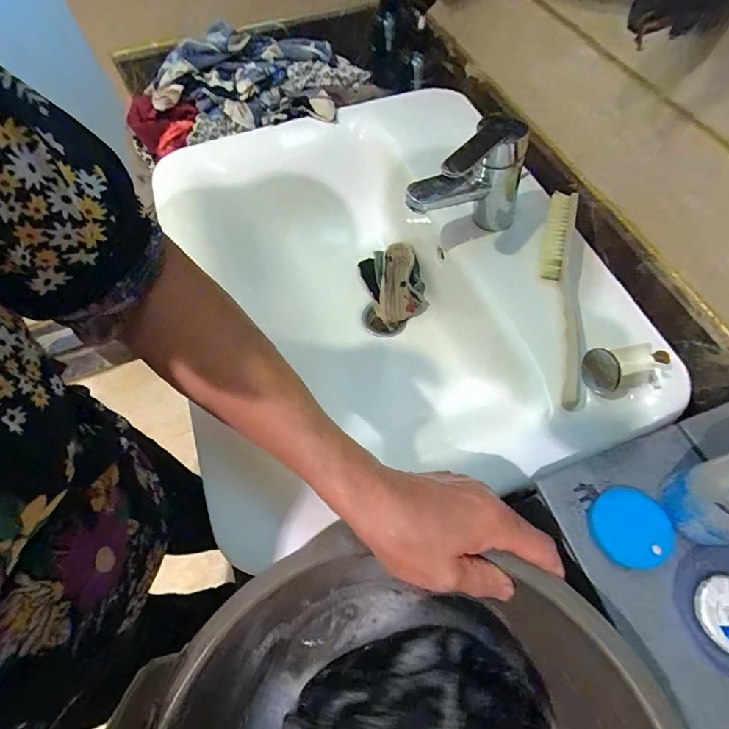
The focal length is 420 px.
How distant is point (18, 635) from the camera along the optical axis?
9.93 inches

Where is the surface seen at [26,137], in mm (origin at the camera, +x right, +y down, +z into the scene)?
(-157, -105, 193)

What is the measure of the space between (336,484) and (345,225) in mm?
449

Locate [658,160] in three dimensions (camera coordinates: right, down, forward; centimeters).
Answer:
(29.9, -20.8, 42.4)

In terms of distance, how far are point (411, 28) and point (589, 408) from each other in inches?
25.60

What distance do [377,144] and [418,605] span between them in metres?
0.555

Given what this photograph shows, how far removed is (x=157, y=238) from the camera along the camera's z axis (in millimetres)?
261

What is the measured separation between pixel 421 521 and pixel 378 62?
86.7 centimetres

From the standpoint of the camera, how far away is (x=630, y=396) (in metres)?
0.366

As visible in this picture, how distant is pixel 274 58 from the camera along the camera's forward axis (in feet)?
1.859

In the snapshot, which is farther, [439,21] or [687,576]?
[439,21]

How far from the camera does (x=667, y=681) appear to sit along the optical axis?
0.242 metres

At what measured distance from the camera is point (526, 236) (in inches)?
17.57

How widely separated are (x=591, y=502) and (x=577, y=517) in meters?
0.014

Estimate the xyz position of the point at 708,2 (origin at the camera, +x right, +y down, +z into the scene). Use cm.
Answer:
(24.8, -26.1, 30.0)

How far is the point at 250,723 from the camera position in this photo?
0.302 m

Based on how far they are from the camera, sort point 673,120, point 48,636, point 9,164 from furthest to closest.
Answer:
point 673,120 → point 48,636 → point 9,164

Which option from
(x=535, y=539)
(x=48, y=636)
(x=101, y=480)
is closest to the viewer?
(x=535, y=539)

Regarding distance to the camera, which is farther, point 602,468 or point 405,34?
point 405,34

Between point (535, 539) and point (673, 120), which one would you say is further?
point (673, 120)

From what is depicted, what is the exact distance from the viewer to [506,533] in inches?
9.22

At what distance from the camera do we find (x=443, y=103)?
22.16 inches

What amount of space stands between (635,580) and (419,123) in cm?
53.7
